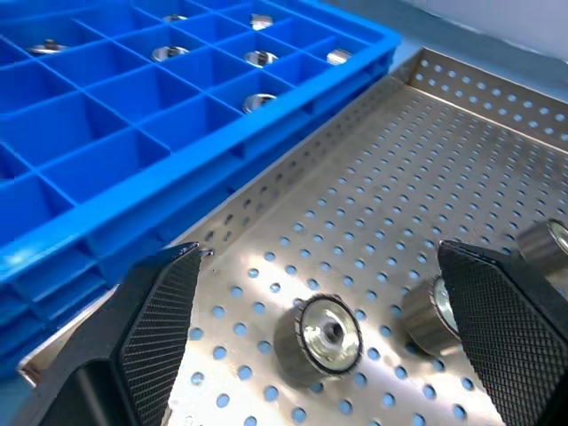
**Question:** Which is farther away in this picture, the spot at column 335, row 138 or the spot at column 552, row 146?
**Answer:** spot at column 552, row 146

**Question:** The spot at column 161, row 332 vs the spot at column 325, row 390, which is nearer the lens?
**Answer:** spot at column 161, row 332

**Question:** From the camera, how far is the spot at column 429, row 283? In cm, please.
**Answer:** 17.8

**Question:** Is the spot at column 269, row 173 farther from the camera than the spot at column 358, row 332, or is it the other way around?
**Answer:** spot at column 269, row 173

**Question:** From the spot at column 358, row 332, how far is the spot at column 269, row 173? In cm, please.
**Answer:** 9.7

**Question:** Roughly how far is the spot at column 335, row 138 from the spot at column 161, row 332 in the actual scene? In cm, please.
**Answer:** 23.0

